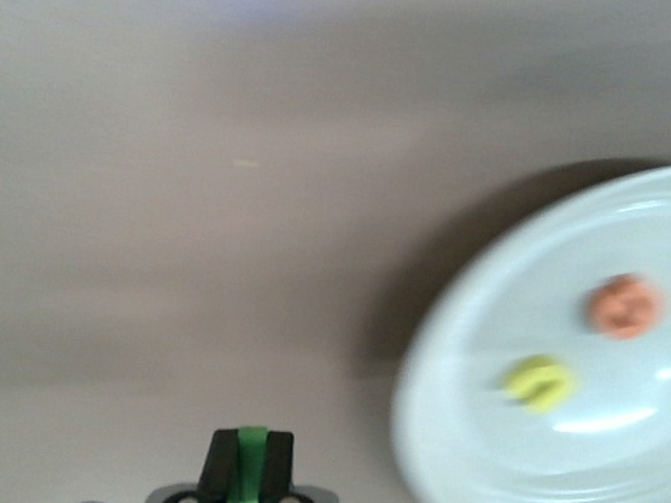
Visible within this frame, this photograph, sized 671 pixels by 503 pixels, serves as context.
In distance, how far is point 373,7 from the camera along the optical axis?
18.3cm

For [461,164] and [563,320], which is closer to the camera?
[461,164]

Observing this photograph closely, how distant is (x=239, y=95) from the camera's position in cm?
19.0

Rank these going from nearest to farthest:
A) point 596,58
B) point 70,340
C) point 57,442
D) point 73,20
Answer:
point 73,20 < point 596,58 < point 70,340 < point 57,442

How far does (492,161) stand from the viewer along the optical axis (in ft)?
0.684

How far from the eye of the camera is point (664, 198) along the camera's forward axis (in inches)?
8.22

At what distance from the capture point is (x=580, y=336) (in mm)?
240

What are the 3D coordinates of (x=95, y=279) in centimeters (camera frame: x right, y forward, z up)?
(-9.6, 21.4, -1.1)

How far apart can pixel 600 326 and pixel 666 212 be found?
0.051 meters

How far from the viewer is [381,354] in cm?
24.1

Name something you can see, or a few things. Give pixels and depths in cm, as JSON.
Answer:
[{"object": "beige plate", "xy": [459, 478], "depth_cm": 26.2}]

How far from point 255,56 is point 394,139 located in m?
0.057

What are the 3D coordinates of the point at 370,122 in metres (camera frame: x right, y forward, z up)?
(0.012, 0.199, 0.046)

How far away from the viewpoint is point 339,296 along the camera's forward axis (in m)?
0.227

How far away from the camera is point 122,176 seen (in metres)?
0.198

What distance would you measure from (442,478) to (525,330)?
81mm

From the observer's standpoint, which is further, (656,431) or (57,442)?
(656,431)

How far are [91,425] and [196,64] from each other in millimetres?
169
